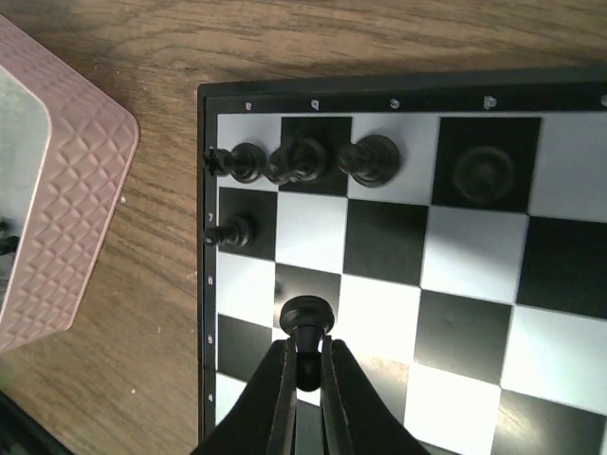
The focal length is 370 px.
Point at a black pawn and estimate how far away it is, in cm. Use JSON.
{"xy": [234, 232], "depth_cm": 16.2}
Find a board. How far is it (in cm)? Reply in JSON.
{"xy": [469, 303], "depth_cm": 13.4}
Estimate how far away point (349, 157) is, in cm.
11.1
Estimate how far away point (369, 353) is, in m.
0.153
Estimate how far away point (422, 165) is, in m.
0.134
